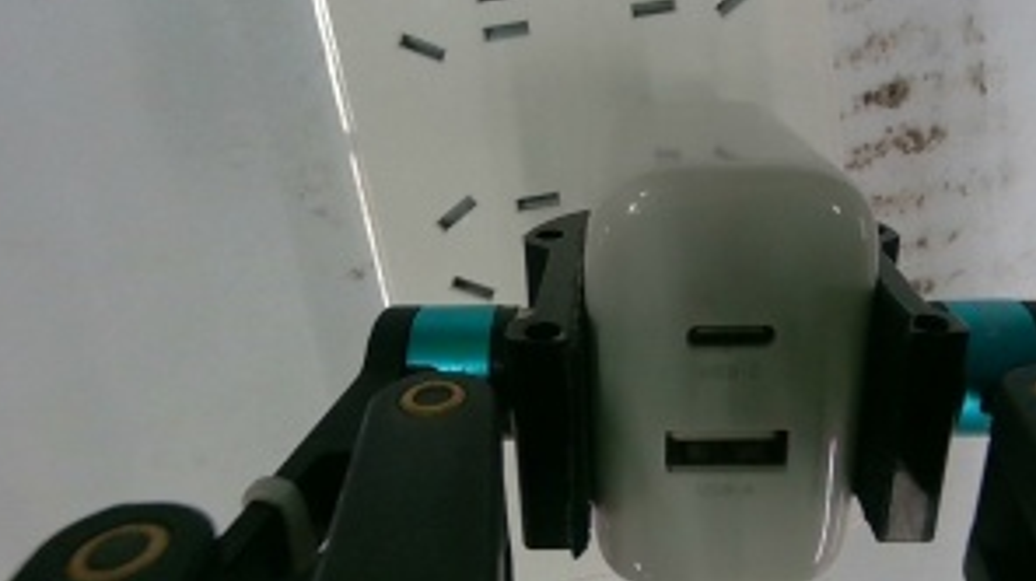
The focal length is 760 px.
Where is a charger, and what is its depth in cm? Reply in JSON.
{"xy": [726, 383], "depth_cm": 9.1}
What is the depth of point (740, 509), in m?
0.096
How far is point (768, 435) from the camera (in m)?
0.093
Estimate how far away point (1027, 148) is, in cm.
16.9
